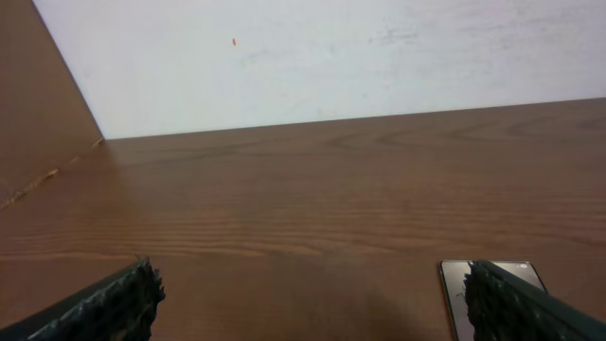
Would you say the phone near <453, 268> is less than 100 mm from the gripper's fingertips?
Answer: no
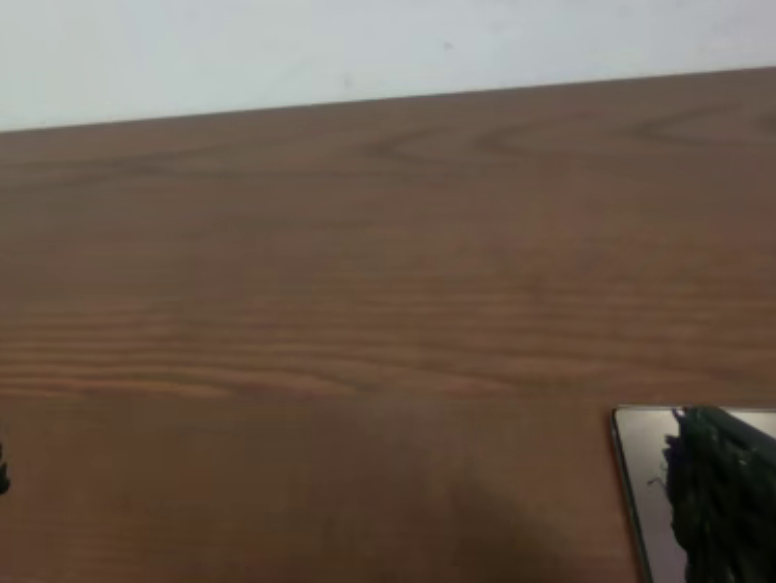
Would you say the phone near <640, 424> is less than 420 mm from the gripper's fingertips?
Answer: yes
